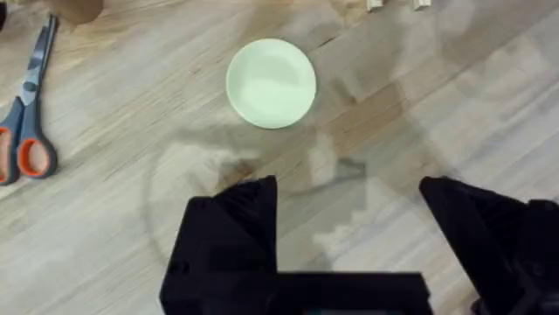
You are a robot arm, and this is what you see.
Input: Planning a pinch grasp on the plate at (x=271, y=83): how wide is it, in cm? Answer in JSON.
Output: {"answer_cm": 11.6}
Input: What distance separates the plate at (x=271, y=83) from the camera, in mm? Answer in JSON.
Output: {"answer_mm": 410}
